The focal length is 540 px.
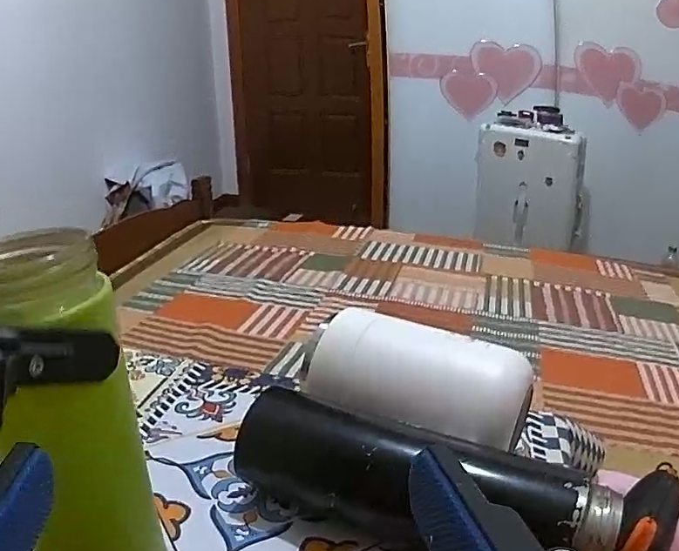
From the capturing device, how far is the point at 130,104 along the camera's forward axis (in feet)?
6.960

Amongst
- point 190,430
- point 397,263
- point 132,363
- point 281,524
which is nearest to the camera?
point 281,524

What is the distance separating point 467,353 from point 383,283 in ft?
2.658

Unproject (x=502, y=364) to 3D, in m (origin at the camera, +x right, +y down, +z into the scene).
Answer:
(0.095, 0.049, 0.299)

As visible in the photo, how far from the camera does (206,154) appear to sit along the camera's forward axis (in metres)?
2.847

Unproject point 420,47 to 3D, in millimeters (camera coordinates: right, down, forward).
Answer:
(357, -911, 2023)

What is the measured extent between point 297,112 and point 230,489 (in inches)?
108.39

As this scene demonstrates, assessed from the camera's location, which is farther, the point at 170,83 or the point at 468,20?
the point at 170,83

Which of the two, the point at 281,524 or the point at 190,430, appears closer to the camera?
the point at 281,524

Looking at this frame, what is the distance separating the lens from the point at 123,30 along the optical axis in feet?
6.555

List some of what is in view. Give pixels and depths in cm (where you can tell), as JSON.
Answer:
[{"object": "black flask", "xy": [402, 479]}, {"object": "white cup", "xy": [419, 374], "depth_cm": 30.4}]

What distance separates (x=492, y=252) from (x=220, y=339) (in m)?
0.753

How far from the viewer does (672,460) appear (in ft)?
1.947

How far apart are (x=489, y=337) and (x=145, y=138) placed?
190.7 centimetres

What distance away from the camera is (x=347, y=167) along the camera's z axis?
288.4cm

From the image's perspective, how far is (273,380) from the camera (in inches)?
16.97

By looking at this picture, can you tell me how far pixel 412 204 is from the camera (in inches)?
88.90

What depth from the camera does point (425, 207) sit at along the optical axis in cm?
224.4
